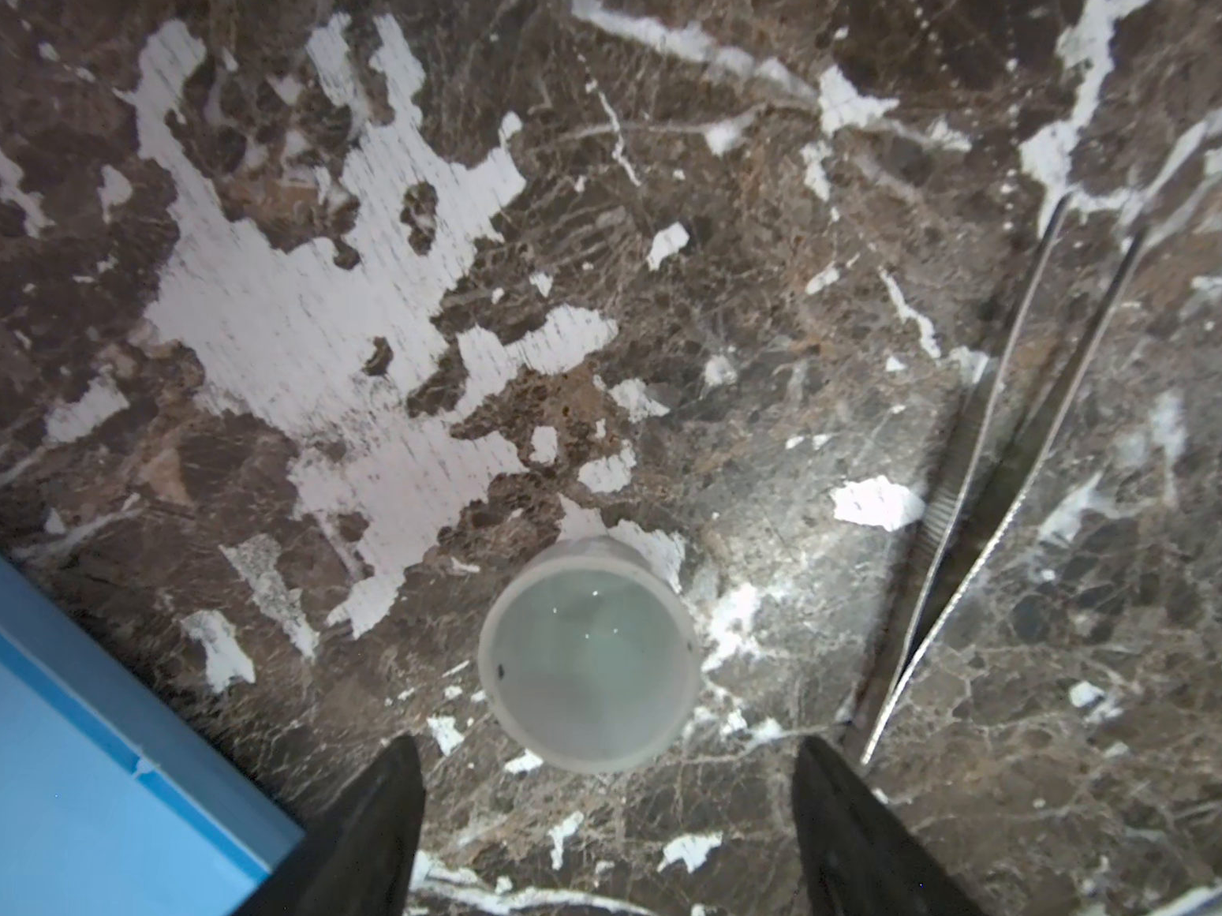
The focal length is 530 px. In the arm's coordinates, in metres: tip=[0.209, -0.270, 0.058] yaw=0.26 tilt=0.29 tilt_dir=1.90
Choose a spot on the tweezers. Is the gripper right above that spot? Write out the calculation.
Tweezers: at (1005, 482)
Spot straight below the gripper: (602, 627)
Gap right in the image ~ 0.101 m
Gap up in the image ~ 0.039 m
Image right, in the arm's axes = (cos(yaw), sin(yaw)) = (cos(0.26), sin(0.26)) = (0.966, 0.257)
Image up, in the arm's axes = (-sin(yaw), cos(yaw)) = (-0.257, 0.966)
Move = gap right * image right + gap up * image up = 0.101 * (0.966, 0.257) + 0.039 * (-0.257, 0.966) = (0.088, 0.064) m
New position = tip + move = (0.209, -0.270) + (0.088, 0.064) = (0.297, -0.206) m
Length of the move = sqrt(0.088**2 + 0.064**2) = 0.109 m
Lined up (within 0.02 m)? 0.109 >= 0.02, so no
